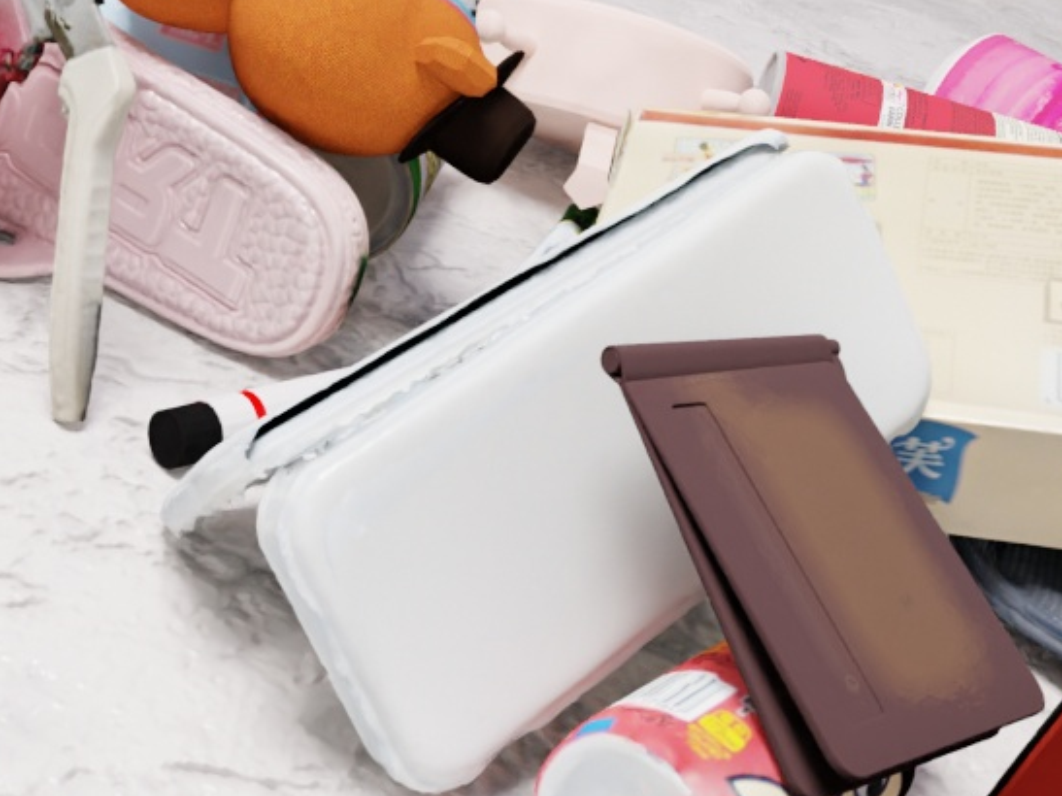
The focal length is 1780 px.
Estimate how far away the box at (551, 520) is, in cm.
49.9
